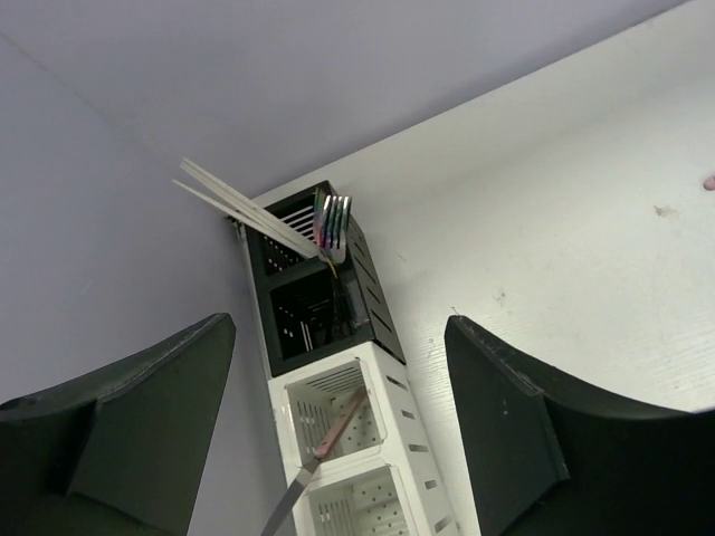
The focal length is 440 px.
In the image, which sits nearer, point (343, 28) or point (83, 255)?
point (83, 255)

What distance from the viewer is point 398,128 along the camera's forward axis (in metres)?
0.64

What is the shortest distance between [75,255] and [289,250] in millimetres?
236

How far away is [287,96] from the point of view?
53.7 cm

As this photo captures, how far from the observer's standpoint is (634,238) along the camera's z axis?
0.47 meters

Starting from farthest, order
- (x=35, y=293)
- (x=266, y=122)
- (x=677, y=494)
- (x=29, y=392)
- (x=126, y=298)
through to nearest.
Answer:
(x=266, y=122), (x=126, y=298), (x=35, y=293), (x=29, y=392), (x=677, y=494)

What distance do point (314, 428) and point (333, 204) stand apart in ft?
0.70

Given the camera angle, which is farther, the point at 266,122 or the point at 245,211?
the point at 266,122

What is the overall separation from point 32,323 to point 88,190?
0.536 ft

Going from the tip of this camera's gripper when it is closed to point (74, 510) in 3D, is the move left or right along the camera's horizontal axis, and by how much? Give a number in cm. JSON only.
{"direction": "left", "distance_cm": 3.9}

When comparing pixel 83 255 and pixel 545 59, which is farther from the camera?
pixel 545 59

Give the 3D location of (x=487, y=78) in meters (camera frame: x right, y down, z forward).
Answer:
(0.184, -0.269, 0.594)

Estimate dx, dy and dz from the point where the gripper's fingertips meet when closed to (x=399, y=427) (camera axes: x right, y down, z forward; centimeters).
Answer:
(4.4, 10.9, 21.1)

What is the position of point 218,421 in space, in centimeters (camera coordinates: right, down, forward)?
(-14.5, 15.8, 46.9)

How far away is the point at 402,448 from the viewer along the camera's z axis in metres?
0.35

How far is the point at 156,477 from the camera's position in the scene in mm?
95

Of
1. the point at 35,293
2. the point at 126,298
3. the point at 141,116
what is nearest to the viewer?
the point at 35,293

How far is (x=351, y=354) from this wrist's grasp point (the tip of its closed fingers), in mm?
247

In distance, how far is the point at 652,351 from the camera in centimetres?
42.5

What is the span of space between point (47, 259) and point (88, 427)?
33.9 cm

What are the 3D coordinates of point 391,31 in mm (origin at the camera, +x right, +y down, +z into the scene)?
(44, -279, 496)

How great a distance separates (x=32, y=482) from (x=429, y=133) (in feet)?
2.02

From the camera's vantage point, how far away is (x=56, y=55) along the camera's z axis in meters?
0.42

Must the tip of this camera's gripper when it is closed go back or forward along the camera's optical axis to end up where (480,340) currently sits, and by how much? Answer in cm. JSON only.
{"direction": "back", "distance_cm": 3.3}

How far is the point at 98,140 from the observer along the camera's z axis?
1.528 ft

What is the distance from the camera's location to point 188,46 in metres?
0.45

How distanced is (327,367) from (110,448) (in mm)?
322
